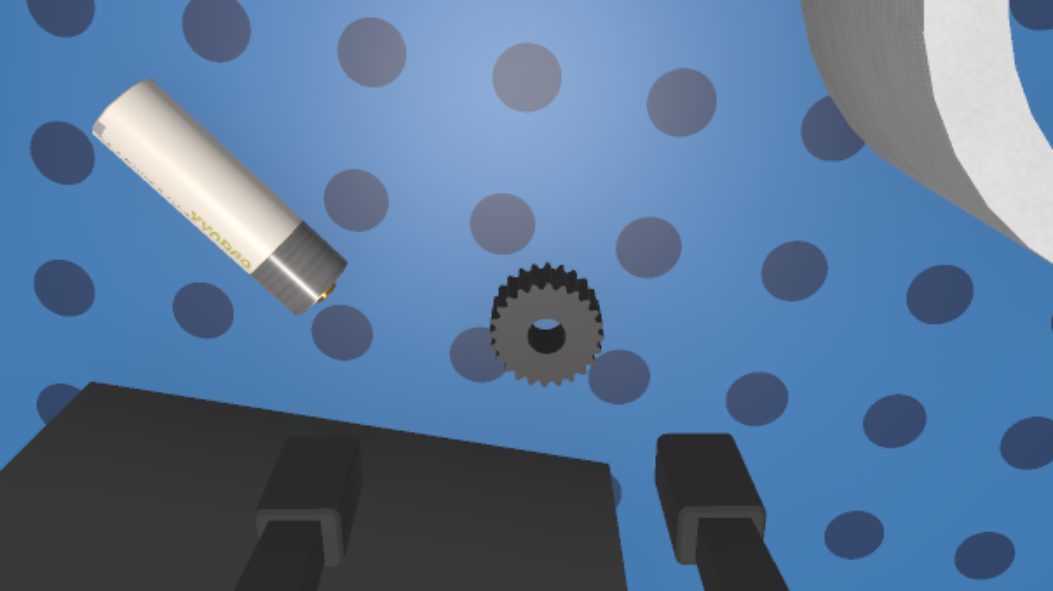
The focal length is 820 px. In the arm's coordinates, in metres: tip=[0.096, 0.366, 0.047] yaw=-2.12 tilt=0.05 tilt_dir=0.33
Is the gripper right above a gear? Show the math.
Gear: pixel (551, 344)
Spot straight below the gripper: (514, 330)
Offset right in the picture ≈ 0.007 m
Offset up in the picture ≈ -0.005 m
Picture right, in the arm's axes = (cos(yaw), sin(yaw)) = (cos(-2.12), sin(-2.12)) = (-0.522, -0.853)
Picture up, in the arm's axes = (-sin(yaw), cos(yaw)) = (0.853, -0.522)
Move = offset right * picture right + offset up * picture up = 0.007 * (-0.522, -0.853) + (-0.005) * (0.853, -0.522) = (-0.008, -0.003) m
New position = tip + move = (0.096, 0.366) + (-0.008, -0.003) = (0.088, 0.363) m
Distance to move = sqrt((-0.008)^2 + (-0.003)^2) = 0.009 m
Lined up (within 0.02 m)? 0.009 < 0.02, so yes
